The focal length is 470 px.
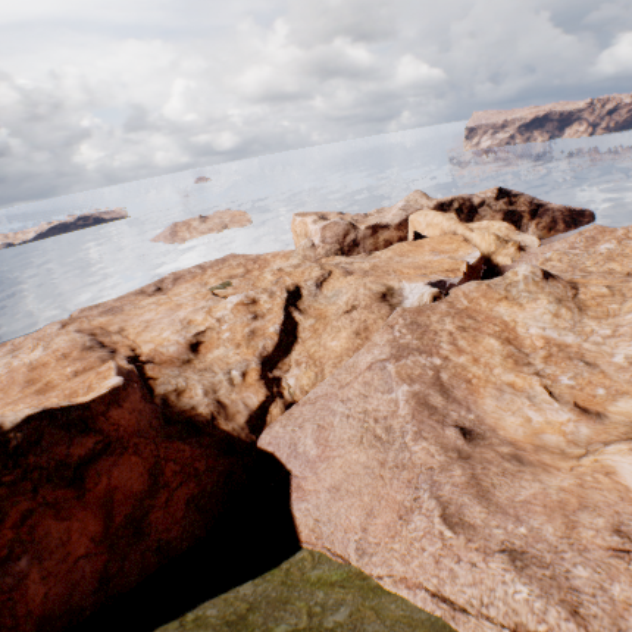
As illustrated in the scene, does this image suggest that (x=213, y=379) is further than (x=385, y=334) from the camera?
Yes

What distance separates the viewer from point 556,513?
1707 cm

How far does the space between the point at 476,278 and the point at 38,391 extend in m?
41.8

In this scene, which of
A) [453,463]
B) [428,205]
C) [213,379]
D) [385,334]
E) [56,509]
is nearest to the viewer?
[56,509]

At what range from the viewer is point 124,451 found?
22.1 m

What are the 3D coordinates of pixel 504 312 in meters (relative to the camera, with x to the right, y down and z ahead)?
(13.97, -0.32, 33.96)

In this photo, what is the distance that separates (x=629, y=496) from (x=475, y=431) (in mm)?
6860

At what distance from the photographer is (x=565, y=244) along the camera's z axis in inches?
2088

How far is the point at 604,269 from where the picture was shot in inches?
1575

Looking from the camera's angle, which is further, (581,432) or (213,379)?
(213,379)

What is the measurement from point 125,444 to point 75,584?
234 inches

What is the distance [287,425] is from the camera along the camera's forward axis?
98.8ft

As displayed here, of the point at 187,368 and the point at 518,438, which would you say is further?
the point at 187,368

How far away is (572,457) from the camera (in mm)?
20136

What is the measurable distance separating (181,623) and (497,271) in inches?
2023

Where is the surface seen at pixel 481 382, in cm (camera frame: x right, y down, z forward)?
(919, 362, 2605)

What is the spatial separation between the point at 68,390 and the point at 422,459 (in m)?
18.0

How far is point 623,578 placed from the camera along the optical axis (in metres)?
14.5

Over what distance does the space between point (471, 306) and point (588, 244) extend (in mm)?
26722

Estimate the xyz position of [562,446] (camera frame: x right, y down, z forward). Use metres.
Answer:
(11.13, 5.79, 21.32)

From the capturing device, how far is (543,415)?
76.5ft

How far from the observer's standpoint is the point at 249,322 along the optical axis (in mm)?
41907

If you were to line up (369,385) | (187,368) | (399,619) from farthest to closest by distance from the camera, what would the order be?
(187,368) → (369,385) → (399,619)
